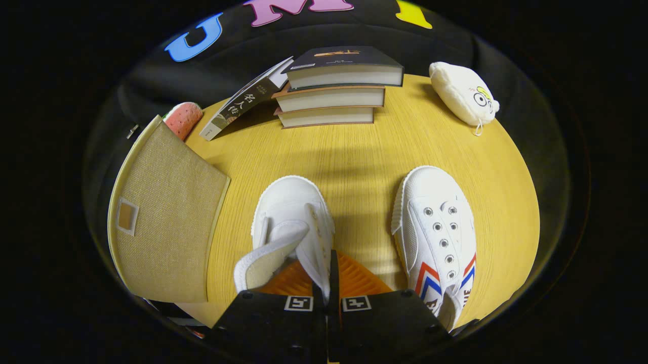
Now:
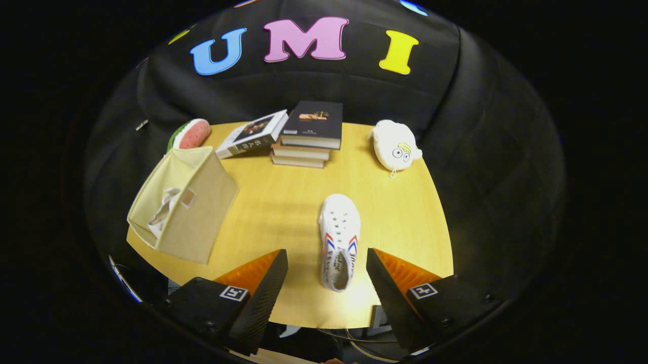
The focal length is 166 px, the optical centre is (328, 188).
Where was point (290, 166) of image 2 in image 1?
[313, 126]
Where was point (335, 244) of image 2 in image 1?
[443, 283]
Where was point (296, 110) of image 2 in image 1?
[308, 53]
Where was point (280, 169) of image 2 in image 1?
[295, 135]
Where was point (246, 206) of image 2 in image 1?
[243, 209]
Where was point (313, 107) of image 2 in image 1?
[332, 49]
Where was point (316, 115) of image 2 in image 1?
[341, 52]
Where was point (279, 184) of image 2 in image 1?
[298, 160]
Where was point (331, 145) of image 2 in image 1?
[383, 78]
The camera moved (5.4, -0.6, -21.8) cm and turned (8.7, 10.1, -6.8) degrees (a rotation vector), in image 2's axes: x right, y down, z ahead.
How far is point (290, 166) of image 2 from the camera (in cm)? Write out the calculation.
Same point in image 1: (313, 126)
Lens distortion: too large to triangulate
Depth: about 50.1 cm
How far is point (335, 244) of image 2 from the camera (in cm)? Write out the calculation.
Same point in image 1: (443, 283)
Lens distortion: too large to triangulate
Depth: about 30.3 cm
